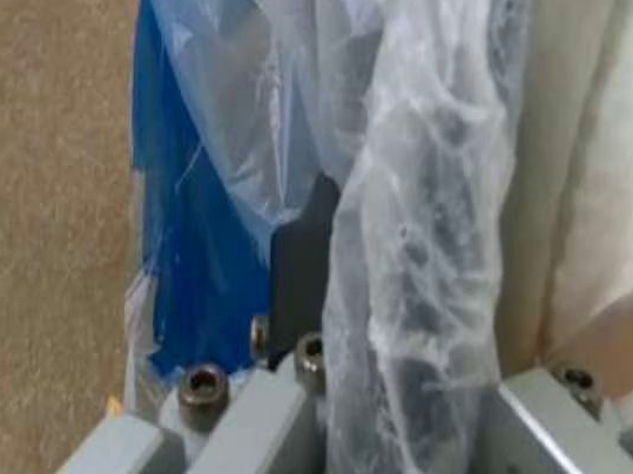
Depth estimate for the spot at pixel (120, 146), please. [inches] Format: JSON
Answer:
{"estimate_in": 17.3}
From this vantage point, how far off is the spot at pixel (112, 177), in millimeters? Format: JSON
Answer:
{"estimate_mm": 434}
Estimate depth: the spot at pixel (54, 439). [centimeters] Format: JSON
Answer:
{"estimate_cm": 39.3}
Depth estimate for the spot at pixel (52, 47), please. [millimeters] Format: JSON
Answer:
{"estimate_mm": 439}
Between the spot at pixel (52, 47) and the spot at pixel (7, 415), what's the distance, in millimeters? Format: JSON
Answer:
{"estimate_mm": 211}
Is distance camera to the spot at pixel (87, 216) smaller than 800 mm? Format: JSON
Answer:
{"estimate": true}
